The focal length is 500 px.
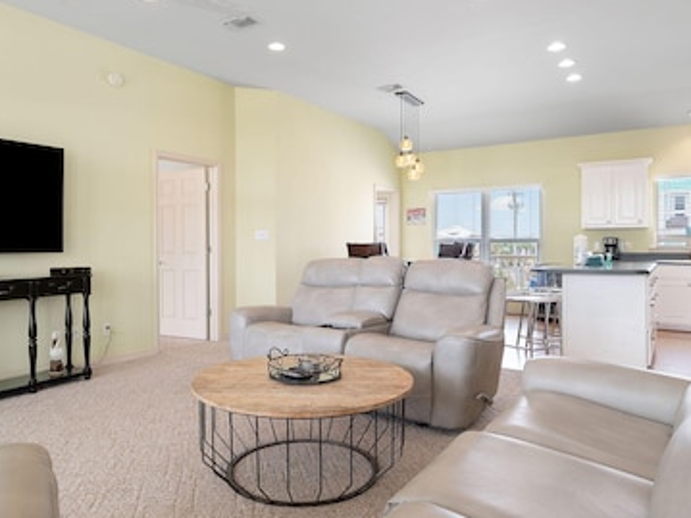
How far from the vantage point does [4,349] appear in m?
3.92

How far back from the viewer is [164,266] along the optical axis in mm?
6303

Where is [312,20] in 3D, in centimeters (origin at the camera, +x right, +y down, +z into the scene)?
(-29, -201, 419)

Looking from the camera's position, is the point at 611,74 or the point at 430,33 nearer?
the point at 430,33

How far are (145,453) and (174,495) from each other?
559 millimetres

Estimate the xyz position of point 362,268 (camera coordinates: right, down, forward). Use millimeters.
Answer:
(130, 76, 4120)

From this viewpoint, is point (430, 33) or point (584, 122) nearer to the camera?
point (430, 33)

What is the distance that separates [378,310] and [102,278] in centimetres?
265

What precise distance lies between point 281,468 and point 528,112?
6.23 m

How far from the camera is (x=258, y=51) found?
4.82 m

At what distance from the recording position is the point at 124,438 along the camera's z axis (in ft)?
9.53

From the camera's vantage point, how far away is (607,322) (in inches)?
177

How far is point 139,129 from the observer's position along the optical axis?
488 centimetres

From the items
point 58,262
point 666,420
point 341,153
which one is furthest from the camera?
point 341,153

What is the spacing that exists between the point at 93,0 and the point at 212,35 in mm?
1007

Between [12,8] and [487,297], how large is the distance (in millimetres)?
4304

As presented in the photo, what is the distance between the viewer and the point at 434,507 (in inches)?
48.6

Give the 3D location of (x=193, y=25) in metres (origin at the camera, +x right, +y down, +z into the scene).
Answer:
(-1.33, -2.02, 4.27)

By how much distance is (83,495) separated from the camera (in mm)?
2219

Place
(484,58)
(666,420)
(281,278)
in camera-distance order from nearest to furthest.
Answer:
(666,420), (484,58), (281,278)

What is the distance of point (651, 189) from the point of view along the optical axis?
732 centimetres

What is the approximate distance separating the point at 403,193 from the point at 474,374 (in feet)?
21.3

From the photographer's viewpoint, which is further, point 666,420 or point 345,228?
point 345,228
